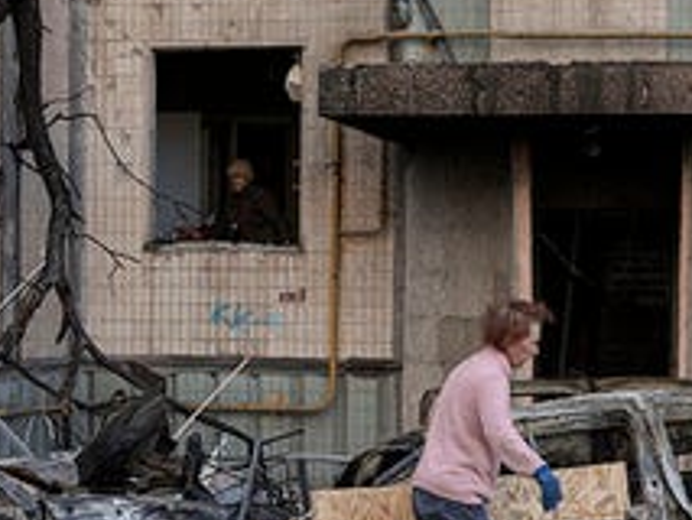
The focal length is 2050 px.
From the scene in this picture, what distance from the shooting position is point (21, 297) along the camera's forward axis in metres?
14.5

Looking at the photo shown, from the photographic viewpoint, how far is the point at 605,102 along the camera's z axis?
1403cm

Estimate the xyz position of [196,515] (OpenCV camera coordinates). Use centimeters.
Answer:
(-80, 136, 1089)

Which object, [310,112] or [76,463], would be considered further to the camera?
[310,112]

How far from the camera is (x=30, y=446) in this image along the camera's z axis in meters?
15.4

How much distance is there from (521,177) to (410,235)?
112 centimetres

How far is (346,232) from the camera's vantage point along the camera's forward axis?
53.4ft

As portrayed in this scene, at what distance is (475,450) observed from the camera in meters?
9.19

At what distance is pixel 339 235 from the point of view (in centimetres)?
1625

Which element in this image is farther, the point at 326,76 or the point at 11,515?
the point at 326,76

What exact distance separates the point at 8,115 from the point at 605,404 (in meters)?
6.34

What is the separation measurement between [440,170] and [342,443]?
229 centimetres

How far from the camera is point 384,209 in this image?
639 inches

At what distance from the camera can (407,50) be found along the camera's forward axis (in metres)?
15.9

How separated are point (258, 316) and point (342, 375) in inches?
32.2

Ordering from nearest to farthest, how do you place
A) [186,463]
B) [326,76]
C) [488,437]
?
[488,437], [186,463], [326,76]

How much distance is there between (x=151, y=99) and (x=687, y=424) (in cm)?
723

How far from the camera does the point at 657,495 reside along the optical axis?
10.2 m

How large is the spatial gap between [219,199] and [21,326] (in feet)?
15.1

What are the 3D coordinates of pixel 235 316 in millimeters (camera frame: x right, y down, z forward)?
(-881, 453, 16314)

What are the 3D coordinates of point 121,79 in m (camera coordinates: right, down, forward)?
(-1.80, -1.45, 16.44)

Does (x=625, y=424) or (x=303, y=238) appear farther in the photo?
(x=303, y=238)

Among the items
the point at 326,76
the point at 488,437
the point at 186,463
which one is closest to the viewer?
the point at 488,437
